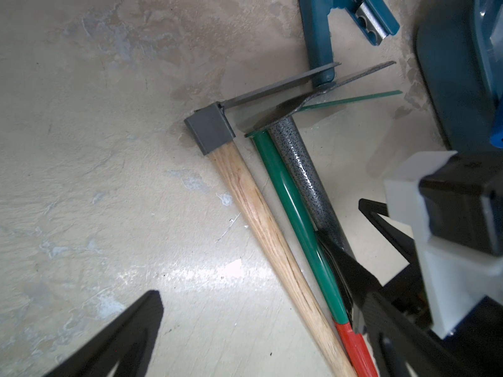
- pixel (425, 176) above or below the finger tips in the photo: above
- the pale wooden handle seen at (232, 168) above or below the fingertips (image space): above
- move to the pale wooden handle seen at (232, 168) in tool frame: left 2.8 cm, then up 1.9 cm, then forward 10.0 cm
